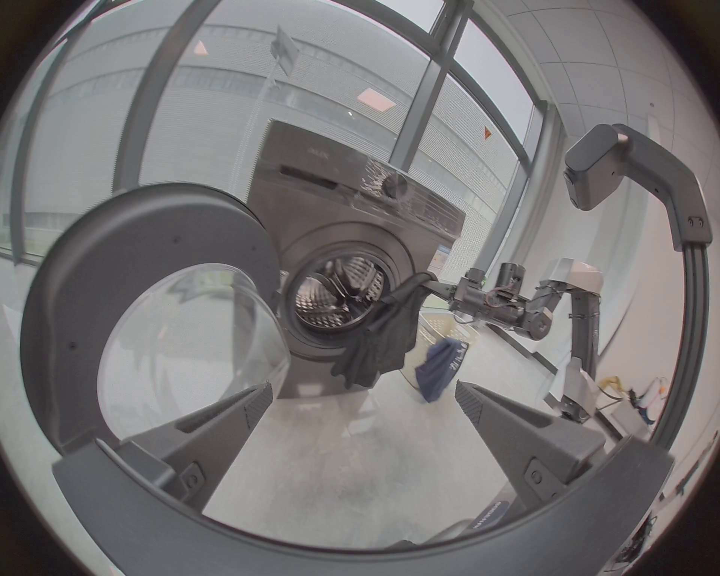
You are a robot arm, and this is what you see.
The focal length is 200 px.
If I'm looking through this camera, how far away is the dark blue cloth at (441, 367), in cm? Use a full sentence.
The range from the camera to the dark blue cloth at (441, 367) is 80.2 cm.
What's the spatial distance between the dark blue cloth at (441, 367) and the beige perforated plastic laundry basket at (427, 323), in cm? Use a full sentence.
Measured point to point, the dark blue cloth at (441, 367) and the beige perforated plastic laundry basket at (427, 323) are 21.7 cm apart.
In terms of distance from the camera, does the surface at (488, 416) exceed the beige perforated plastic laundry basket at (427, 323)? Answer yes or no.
No.
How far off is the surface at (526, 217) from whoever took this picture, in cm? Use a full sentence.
The estimated depth of the surface at (526, 217) from the camera is 157.8 cm.
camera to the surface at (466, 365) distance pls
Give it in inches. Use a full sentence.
The surface at (466, 365) has a depth from the camera of 52.0 in.
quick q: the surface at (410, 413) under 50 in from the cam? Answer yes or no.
Yes.
